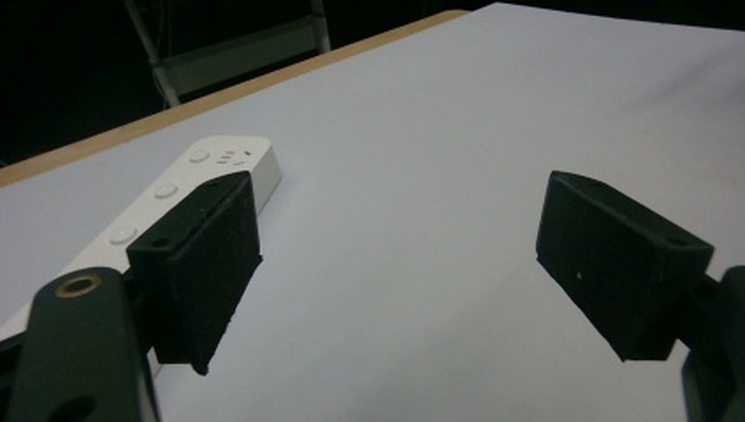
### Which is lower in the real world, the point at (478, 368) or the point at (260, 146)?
point at (478, 368)

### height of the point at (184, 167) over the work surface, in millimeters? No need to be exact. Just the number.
29

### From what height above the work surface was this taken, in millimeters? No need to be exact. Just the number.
167

